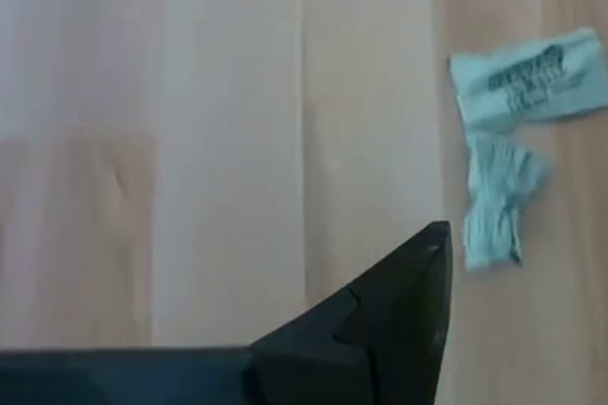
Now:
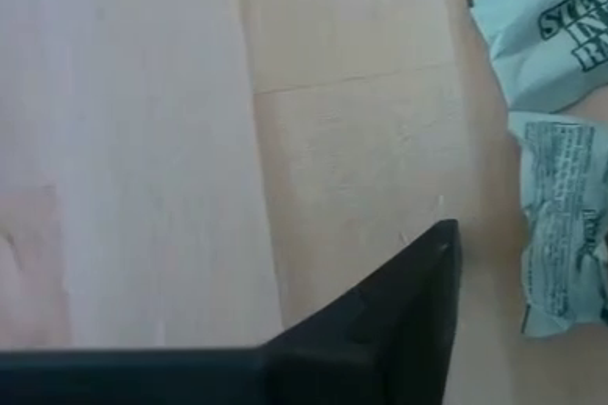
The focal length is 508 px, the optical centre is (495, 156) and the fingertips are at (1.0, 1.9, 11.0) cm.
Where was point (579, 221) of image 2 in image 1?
[503, 197]
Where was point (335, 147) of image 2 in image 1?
[353, 138]
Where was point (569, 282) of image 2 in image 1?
[493, 232]
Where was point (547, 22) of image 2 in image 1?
[493, 81]
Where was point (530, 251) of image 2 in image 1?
[471, 214]
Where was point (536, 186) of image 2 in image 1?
[479, 176]
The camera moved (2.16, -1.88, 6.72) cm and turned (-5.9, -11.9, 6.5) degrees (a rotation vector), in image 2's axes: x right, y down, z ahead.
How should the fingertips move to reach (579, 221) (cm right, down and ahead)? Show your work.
Match in image 1: (503, 197)
Lens distortion: small
With the camera's turn undone = (503, 197) rotated by (5.9, 11.9, -6.5) degrees = (612, 138)
Disparity in y = 138 − 221 = -83 px
Pixels from centre = 138 − 156 = -18 px
Depth = (focal length × move down − pixels from centre × move ahead) ÷ disparity = (508 × (-1.88) − (-18) × 6.72) ÷ (-83) = (-955.04 − (-120.96)) ÷ (-83) = -834.08 ÷ (-83) = 10.0 cm
Right of the camera = (x − centre x) × depth ÷ focal length = (579 − 495) × 10.0 ÷ 508 = 1.7 cm
Down from the camera = (y − centre y) × depth ÷ focal length = (221 − 156) × 10.0 ÷ 508 = 1.3 cm
Offset = (right, down, depth) − fingertips = (1.7, 1.3, 10.0) − (1.0, 1.9, 11.0) = (0.7, -0.6, -1.0) cm
Between the fingers? yes
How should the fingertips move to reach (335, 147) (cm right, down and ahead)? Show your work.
Match in image 1: (353, 138)
Lens distortion: small
With the camera's turn undone = (353, 138) rotated by (5.9, 11.9, -6.5) degrees = (457, 97)
Disparity in x = 457 − 335 = 122 px
Pixels from centre = 457 − 495 = -38 px
Depth = (focal length × move right − pixels from centre × move ahead) ÷ disparity = (508 × 2.16 − (-38) × 6.72) ÷ 122 = (1097.28 − (-255.36)) ÷ 122 = 1352.64 ÷ 122 = 11.1 cm
Right of the camera = (x − centre x) × depth ÷ focal length = (335 − 495) × 11.1 ÷ 508 = -3.5 cm
Down from the camera = (y − centre y) × depth ÷ focal length = (147 − 156) × 11.1 ÷ 508 = -0.2 cm
Offset = (right, down, depth) − fingertips = (-3.5, -0.2, 11.1) − (1.0, 1.9, 11.0) = (-4.5, -2.1, 0.1) cm
Between the fingers? no
